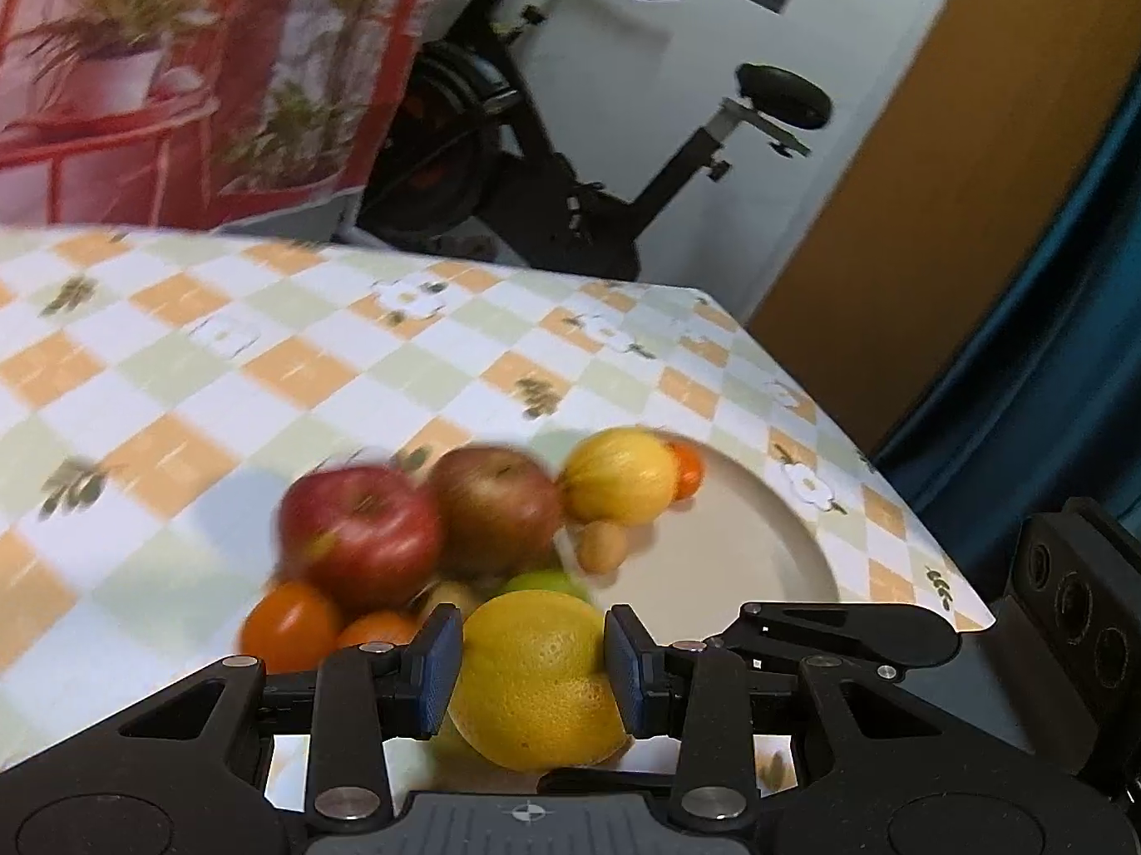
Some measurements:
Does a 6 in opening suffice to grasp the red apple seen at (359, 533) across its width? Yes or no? Yes
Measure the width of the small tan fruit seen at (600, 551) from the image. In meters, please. 0.027 m, roughly.
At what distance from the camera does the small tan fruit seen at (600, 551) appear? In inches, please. It's 12.0 in away.
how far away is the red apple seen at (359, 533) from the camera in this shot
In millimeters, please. It's roughly 218 mm from the lens.
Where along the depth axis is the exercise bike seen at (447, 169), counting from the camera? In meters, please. 1.316 m, roughly.
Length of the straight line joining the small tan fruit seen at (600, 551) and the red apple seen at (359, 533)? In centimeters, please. Roughly 13.1 cm.
